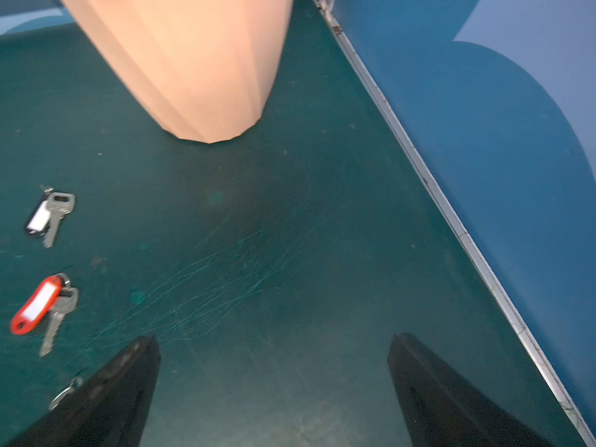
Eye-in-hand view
How far past the fingertips, in the pointing direction, is the red-tagged key near (40, 305)? Answer in cm. No need to be exact.
Answer:
11
How big is the sideways gap from the hand to the red-tagged key near (40, 305), and which way? Answer in cm. No need to be exact.
Answer:
left: 22
